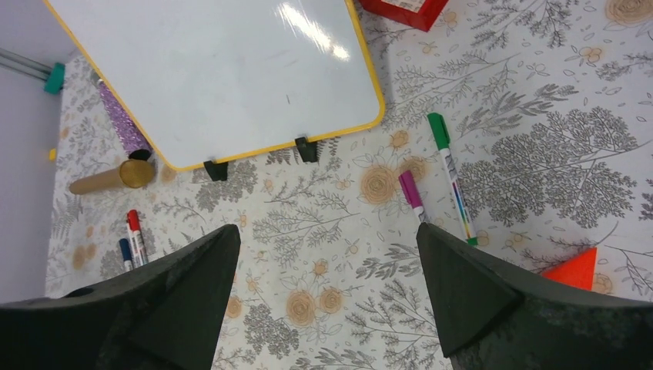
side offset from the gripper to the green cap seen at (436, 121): 11.1 centimetres right
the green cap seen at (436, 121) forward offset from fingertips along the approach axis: 19.4 centimetres
